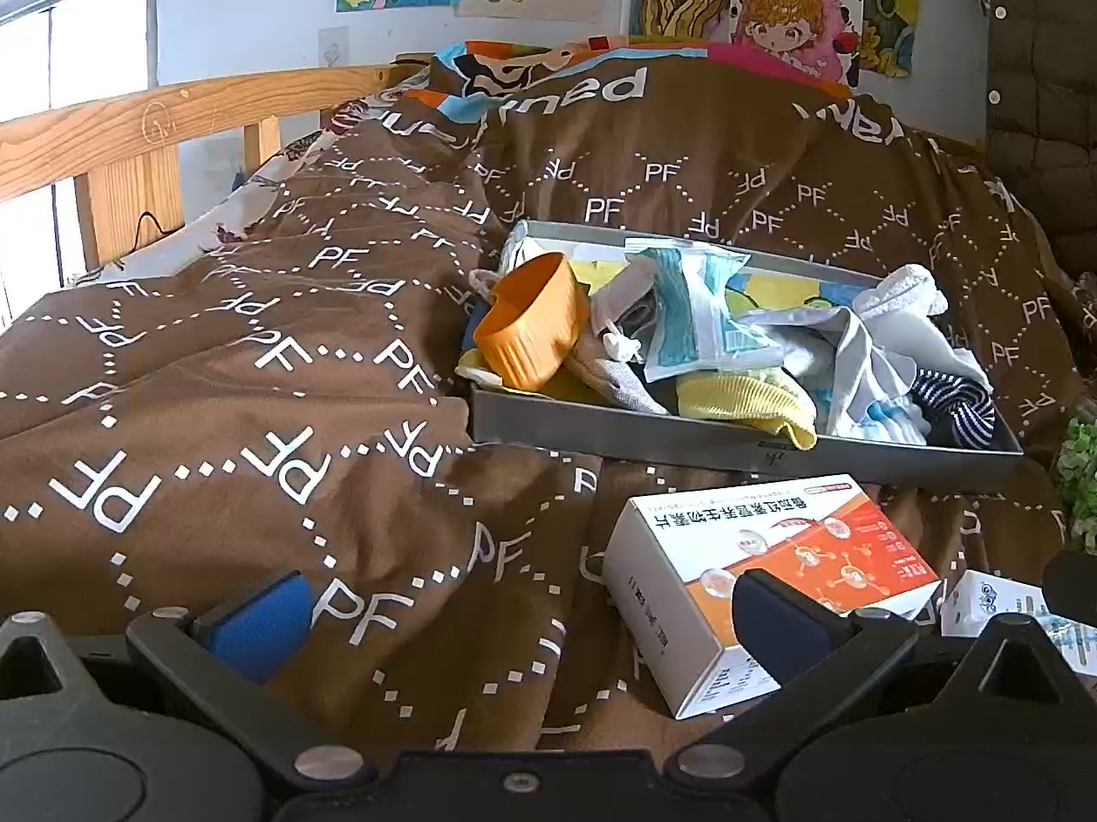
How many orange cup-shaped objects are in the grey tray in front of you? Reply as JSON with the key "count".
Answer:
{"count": 1}
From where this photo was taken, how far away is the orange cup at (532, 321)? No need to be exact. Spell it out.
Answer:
thirty-three centimetres
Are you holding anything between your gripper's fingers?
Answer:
No, there is nothing held between my gripper's fingers.
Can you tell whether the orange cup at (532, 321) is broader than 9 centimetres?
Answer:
no
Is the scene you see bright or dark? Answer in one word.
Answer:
Bright
